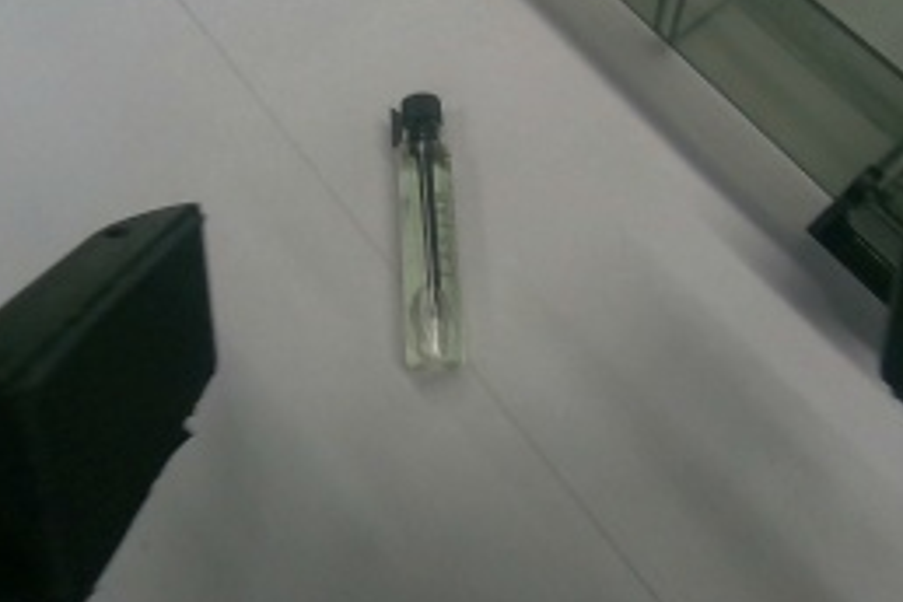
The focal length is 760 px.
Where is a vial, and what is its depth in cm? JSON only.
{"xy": [428, 236], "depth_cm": 13.9}
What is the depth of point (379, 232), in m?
0.146
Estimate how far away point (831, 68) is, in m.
0.112
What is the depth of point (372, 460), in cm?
13.2
